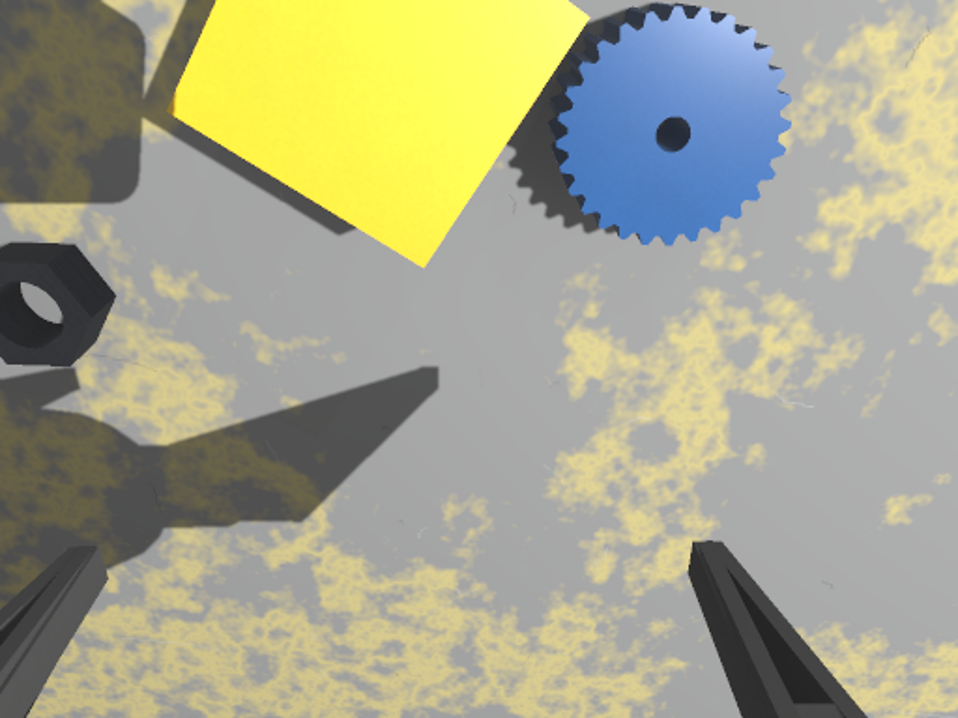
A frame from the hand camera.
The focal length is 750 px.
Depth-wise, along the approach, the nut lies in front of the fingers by 8.0 centimeters.
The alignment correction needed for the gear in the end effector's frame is 4.5 centimeters to the right and 5.3 centimeters up.
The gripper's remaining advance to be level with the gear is 7.0 centimeters.
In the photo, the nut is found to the left of the gripper.
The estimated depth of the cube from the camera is 11.8 centimeters.
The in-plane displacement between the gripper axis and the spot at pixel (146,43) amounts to 5.8 centimeters to the left and 5.9 centimeters up.
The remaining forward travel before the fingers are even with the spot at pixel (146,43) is 9.2 centimeters.
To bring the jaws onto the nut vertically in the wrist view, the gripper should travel 0.9 centimeters up.
